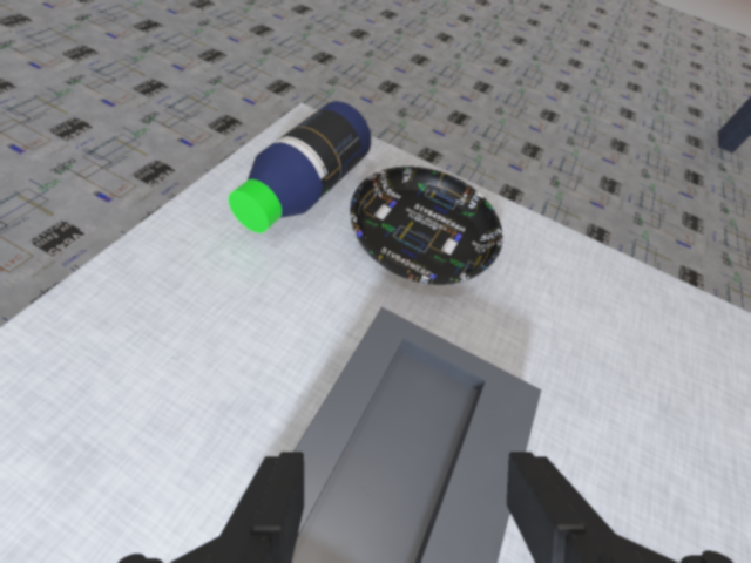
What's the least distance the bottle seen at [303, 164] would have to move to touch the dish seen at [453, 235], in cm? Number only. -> 1.3
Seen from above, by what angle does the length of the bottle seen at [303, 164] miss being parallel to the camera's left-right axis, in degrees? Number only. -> 61
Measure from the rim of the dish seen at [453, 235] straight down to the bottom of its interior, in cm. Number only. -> 1.4
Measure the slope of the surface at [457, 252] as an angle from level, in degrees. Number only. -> 0
